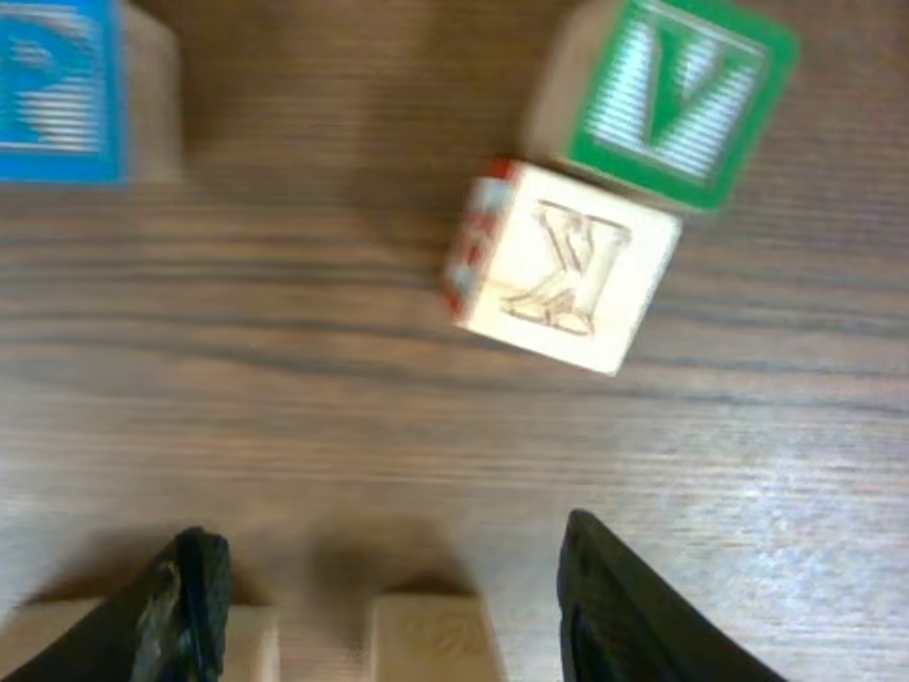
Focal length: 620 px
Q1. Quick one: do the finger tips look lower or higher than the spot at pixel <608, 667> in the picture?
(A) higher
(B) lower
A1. A

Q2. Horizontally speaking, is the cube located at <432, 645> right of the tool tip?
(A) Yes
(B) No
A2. A

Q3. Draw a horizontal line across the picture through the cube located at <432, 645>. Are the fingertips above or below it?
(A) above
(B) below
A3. A

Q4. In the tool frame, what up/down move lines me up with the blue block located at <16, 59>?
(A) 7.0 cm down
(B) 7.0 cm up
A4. B

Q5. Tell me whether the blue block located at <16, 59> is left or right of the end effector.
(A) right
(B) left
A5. B

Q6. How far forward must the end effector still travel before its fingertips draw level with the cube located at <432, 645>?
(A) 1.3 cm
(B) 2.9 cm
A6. B

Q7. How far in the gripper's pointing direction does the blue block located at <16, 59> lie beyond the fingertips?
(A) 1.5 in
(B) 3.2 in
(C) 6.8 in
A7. A

